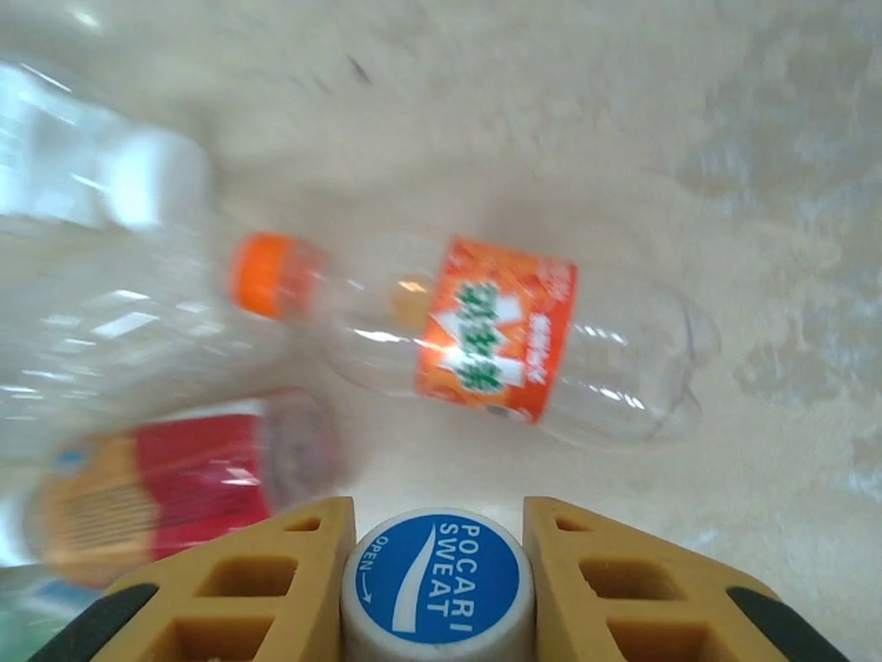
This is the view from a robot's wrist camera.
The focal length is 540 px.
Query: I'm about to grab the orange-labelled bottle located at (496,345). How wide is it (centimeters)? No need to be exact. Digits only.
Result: 5
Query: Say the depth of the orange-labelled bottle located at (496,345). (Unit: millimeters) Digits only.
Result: 162
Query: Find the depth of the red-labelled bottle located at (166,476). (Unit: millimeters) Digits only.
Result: 180
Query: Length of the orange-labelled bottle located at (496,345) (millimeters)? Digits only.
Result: 162
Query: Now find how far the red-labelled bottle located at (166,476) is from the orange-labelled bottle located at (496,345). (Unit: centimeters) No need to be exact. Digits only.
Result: 12
